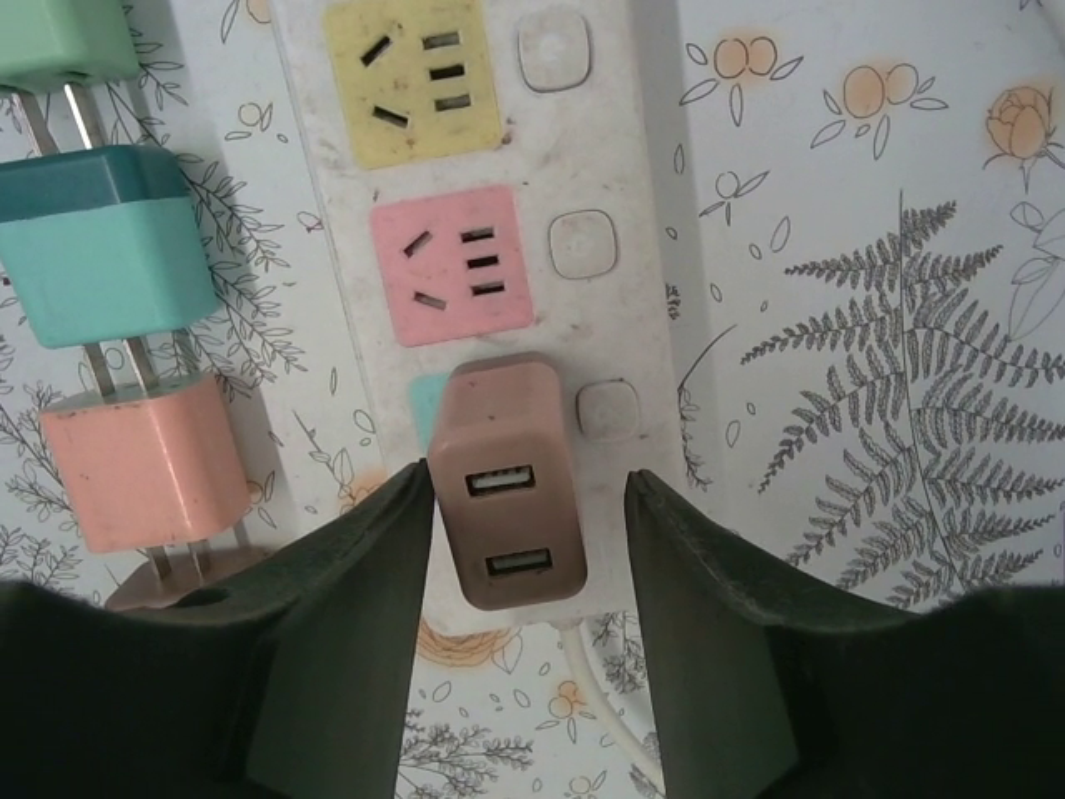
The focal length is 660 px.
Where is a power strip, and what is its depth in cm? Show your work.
Pixel: (568, 167)
Edges: (350, 320), (662, 280)
Size in pixels = sqrt((662 - 350)^2 + (320 - 280)^2) = 315 px
Actual size ≈ 7.6 cm
Depth = focal length * actual size / size in pixels = 660 * 7.6 / 315 = 15.9 cm
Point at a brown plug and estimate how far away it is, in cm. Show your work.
Pixel: (501, 470)
Edges: (436, 492), (571, 473)
Size in pixels = sqrt((571 - 436)^2 + (492 - 473)^2) = 136 px
Actual size ≈ 2.5 cm
Depth = focal length * actual size / size in pixels = 660 * 2.5 / 136 = 12.1 cm
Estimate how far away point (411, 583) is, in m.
0.121
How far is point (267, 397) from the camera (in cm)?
19.5
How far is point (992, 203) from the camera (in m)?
0.181
